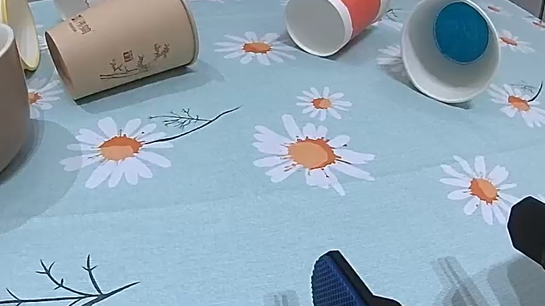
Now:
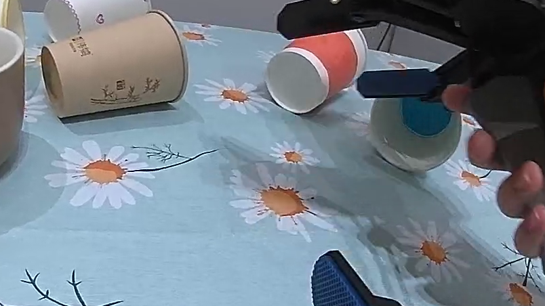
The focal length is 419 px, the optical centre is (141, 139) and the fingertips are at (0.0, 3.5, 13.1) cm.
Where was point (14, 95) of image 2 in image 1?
[13, 86]
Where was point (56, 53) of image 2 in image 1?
[56, 35]
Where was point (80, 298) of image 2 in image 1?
[95, 284]
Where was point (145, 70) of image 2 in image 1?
[152, 37]
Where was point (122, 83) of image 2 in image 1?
[129, 54]
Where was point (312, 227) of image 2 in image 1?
[345, 178]
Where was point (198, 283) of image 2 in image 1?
[222, 255]
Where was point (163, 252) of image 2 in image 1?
[182, 225]
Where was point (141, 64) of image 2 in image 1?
[147, 32]
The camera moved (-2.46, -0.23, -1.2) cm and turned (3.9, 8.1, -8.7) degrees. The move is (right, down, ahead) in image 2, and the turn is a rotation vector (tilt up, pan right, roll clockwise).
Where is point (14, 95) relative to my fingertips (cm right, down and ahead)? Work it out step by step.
Same point in image 1: (13, 86)
Lens distortion: small
With the camera's turn undone = (13, 86) rotated by (-3.9, -8.1, 8.7) degrees = (-46, 88)
Shift in x = -46 - 14 = -60 px
Pixels from centre = -46 - 141 = -187 px
Depth = (focal length · move right - pixels from centre · move ahead) / shift = (419 · (-2.46) - (-187) · (-1.2)) / (-60) = (-1030.74 - 224.4) / (-60) = -1255.14 / (-60) = 20.9 cm
Right of the camera ≈ -6.5 cm
Down from the camera ≈ -2.3 cm
From the fingertips = (right, down, depth) - fingertips = (-6.5, -2.3, 20.9) - (0.0, 3.5, 13.1) = (-6.5, -5.8, 7.8) cm
Between the fingers? no
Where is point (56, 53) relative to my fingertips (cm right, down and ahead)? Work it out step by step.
Same point in image 1: (56, 35)
Lens distortion: small
With the camera's turn undone = (56, 35) rotated by (-3.9, -8.1, 8.7) degrees = (9, 45)
Shift in x = 9 - 56 = -47 px
Pixels from centre = 9 - 141 = -132 px
Depth = (focal length · move right - pixels from centre · move ahead) / shift = (419 · (-2.46) - (-132) · (-1.2)) / (-47) = (-1030.74 - 158.4) / (-47) = -1189.14 / (-47) = 25.3 cm
Right of the camera ≈ -5.3 cm
Down from the camera ≈ -5.4 cm
From the fingertips = (right, down, depth) - fingertips = (-5.3, -5.4, 25.3) - (0.0, 3.5, 13.1) = (-5.3, -8.9, 12.2) cm
Between the fingers? no
